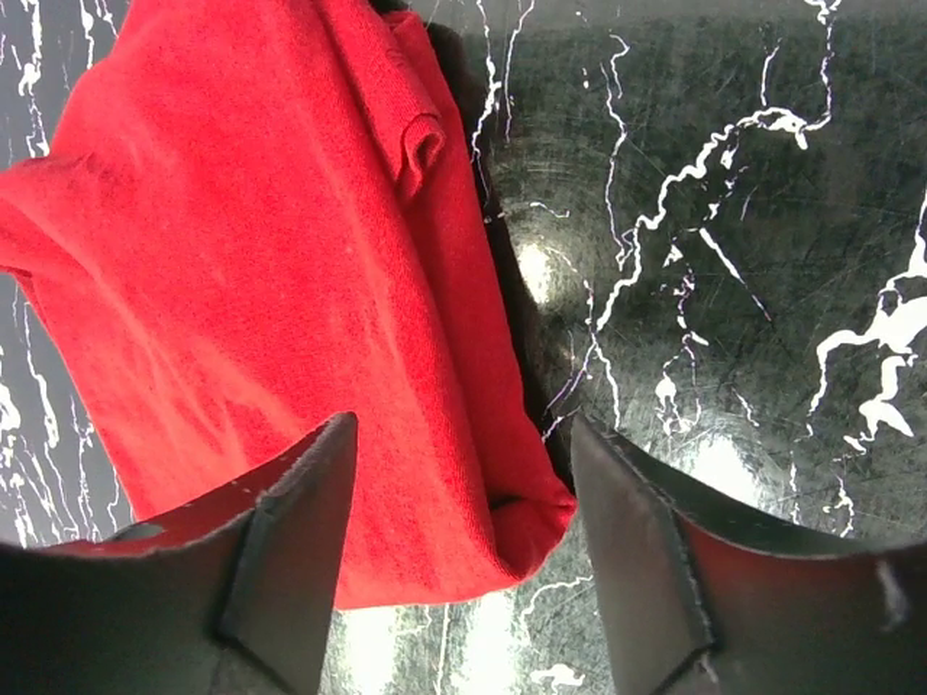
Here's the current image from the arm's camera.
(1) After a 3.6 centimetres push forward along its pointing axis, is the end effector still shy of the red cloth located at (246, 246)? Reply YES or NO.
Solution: YES
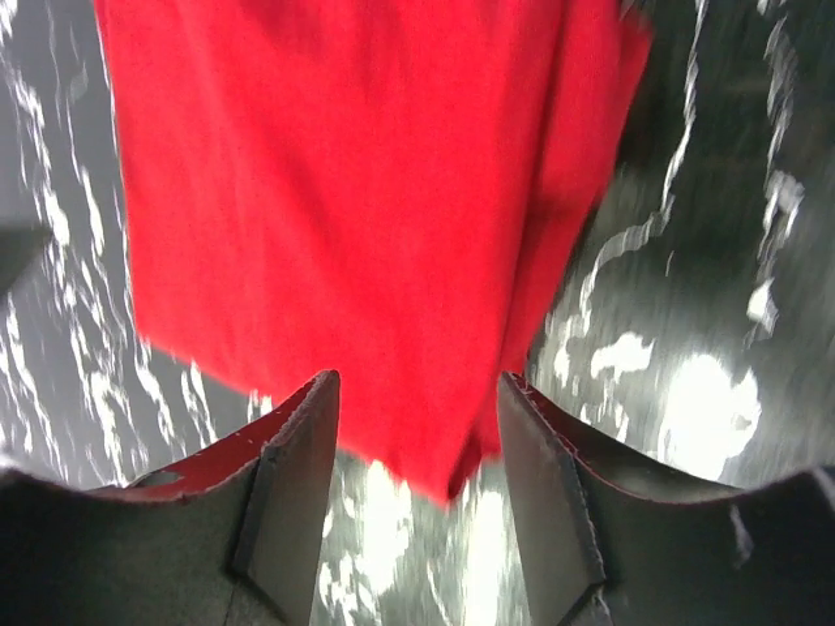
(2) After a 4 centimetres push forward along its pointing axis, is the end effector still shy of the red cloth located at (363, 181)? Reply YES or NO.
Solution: YES
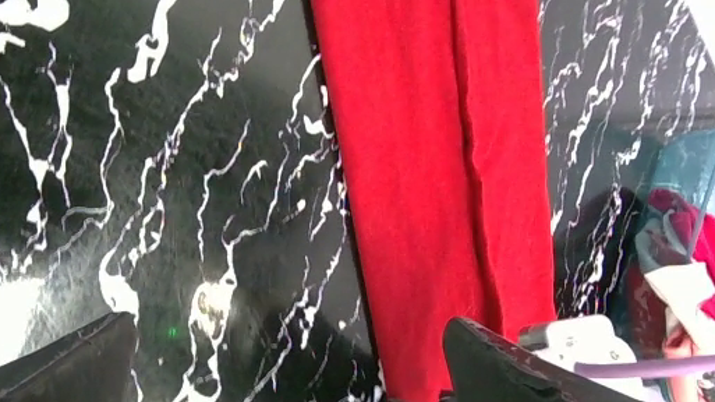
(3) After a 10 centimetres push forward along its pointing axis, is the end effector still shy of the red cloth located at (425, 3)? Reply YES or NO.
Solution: YES
